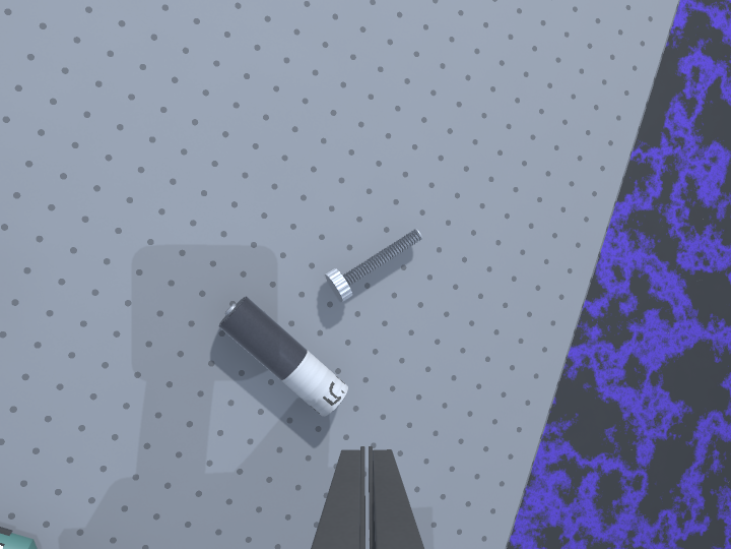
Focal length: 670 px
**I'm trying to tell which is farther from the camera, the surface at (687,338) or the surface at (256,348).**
I'd go with the surface at (687,338).

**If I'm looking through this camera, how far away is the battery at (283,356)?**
Its depth is about 23.1 centimetres.

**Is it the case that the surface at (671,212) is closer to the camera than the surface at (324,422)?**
no

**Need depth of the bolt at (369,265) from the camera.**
That's 24.5 centimetres.

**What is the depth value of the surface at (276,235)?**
That's 24.4 centimetres.

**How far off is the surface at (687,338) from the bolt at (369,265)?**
Roughly 107.1 centimetres in a straight line.

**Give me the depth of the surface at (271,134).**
24.4 centimetres from the camera.

